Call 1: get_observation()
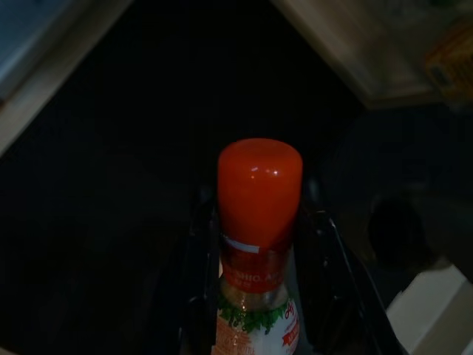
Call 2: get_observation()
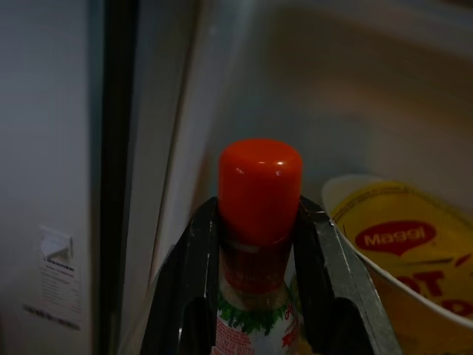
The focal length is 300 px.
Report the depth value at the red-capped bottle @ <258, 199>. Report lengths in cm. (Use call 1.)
8.3 cm
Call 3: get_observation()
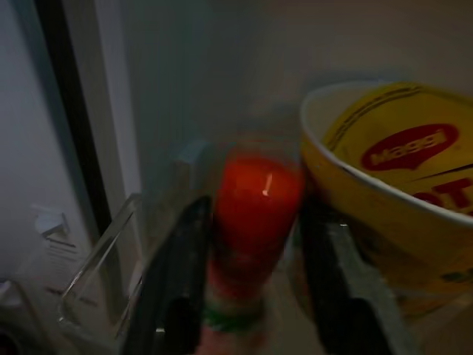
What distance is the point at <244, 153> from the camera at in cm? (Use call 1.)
8.6 cm
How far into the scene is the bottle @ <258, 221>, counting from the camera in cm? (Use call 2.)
8.2 cm
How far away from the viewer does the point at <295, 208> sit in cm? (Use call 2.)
8.7 cm
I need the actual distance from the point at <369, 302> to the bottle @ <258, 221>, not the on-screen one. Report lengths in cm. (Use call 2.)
3.2 cm
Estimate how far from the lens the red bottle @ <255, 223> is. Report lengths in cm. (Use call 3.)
8.3 cm
